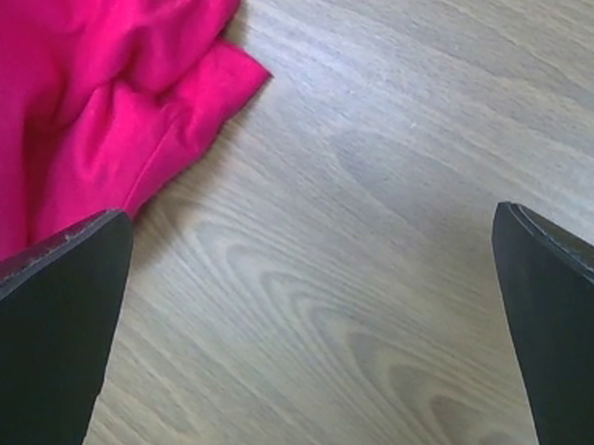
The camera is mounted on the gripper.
* **fingertip distance (the t-shirt at [24, 63]):** 6.9 inches
